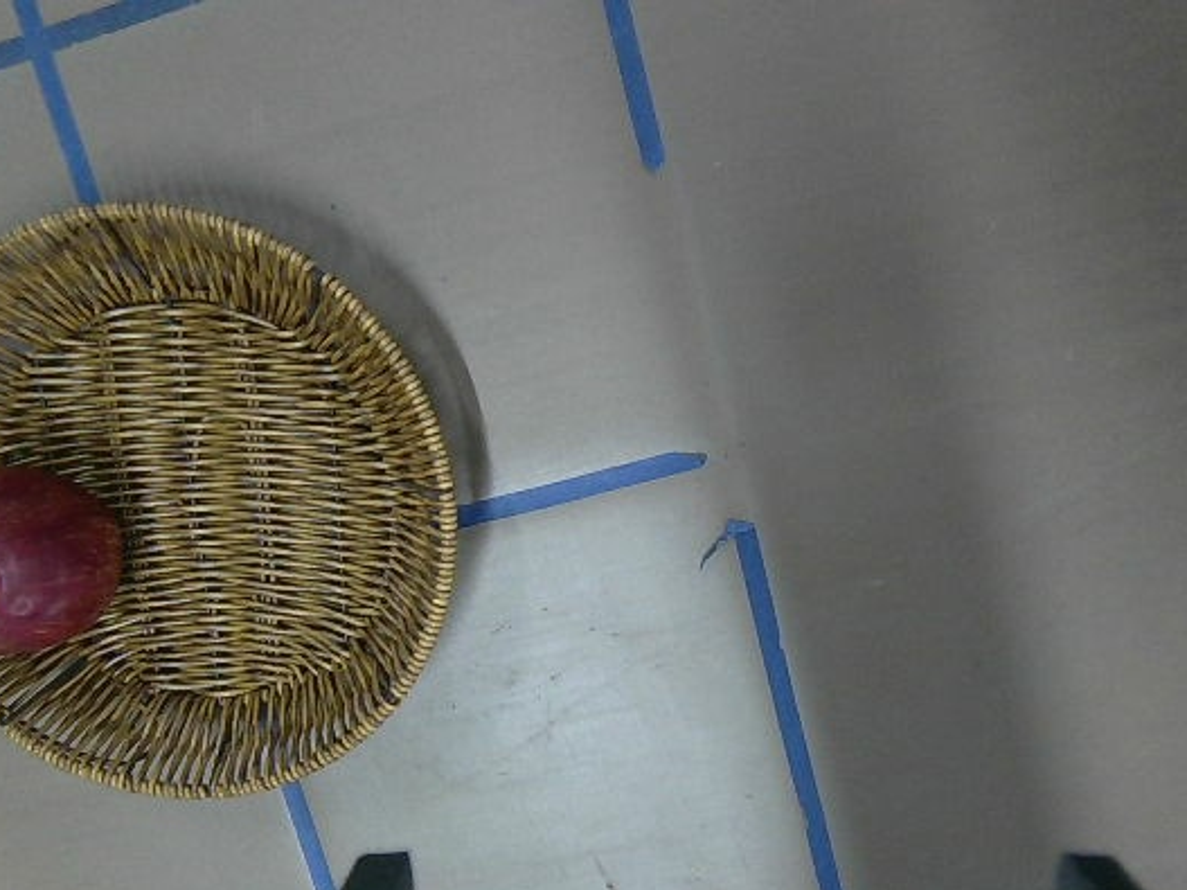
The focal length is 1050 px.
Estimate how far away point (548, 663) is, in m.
0.48
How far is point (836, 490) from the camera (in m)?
0.46
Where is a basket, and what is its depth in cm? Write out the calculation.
Location: (237, 474)
Edges: (177, 206), (177, 796)
Size in the image = 796 - 206 = 590 px
Actual size ~ 25.2 cm
Depth = focal length * actual size / size in the image = 1050 * 25.2 / 590 = 44.8 cm
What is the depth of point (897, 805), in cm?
48.6
